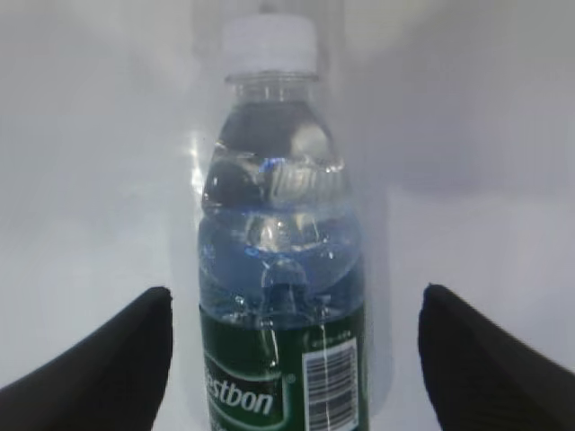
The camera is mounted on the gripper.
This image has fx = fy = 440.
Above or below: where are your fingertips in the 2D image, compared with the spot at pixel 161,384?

above

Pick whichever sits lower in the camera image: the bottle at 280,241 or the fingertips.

the fingertips

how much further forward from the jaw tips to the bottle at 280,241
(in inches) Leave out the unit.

1.2

